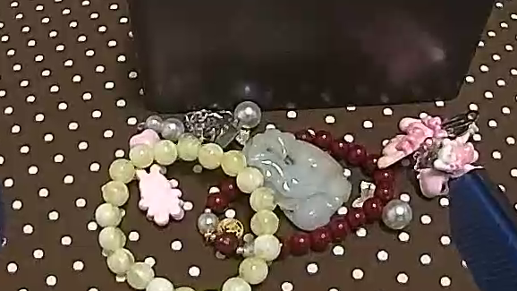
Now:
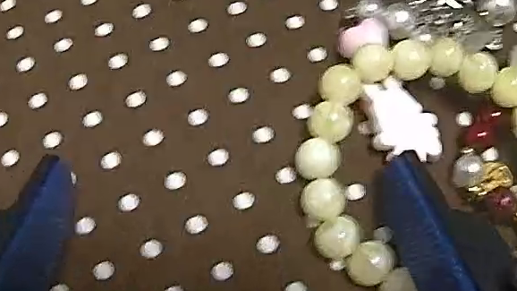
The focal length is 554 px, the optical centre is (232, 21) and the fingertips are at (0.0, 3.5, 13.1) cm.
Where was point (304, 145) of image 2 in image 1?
[98, 208]
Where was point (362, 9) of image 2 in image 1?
[147, 123]
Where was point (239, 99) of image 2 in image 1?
[69, 182]
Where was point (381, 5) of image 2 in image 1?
[160, 120]
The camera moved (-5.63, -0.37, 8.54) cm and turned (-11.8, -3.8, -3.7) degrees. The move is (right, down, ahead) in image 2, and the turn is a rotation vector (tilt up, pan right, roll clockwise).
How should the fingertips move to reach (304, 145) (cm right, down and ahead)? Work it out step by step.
In image 1: (98, 208)
Lens distortion: too large to triangulate
Estimated depth ~ 12.4 cm
Right of the camera = (x - centre x) * depth / focal length = (304 - 232) * 12.4 / 554 = 1.6 cm
Down from the camera = (y - centre y) * depth / focal length = (145 - 21) * 12.4 / 554 = 2.8 cm
Offset = (right, down, depth) - fingertips = (1.6, 2.8, 12.4) - (0.0, 3.5, 13.1) = (1.6, -0.7, -0.7) cm
Between the fingers? yes
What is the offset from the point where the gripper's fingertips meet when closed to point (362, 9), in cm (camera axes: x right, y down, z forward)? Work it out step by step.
In image 1: (147, 123)
Lens distortion: small
With the camera's turn undone = (147, 123) rotated by (11.8, 3.8, 3.7) degrees = (183, 3)
Disparity in x = 183 - 362 = -179 px
Pixels from centre = 183 - 232 = -49 px
Depth = (focal length * move right - pixels from centre * move ahead) / disparity = (554 * (-5.63) - (-49) * 8.54) / (-179) = (-3119.02 - (-418.46)) / (-179) = -2700.56 / (-179) = 15.1 cm
Right of the camera = (x - centre x) * depth / focal length = (362 - 232) * 15.1 / 554 = 3.5 cm
Down from the camera = (y - centre y) * depth / focal length = (9 - 21) * 15.1 / 554 = -0.3 cm
Offset = (right, down, depth) - fingertips = (3.5, -0.3, 15.1) - (0.0, 3.5, 13.1) = (3.5, -3.8, 2.0) cm
Between the fingers? no
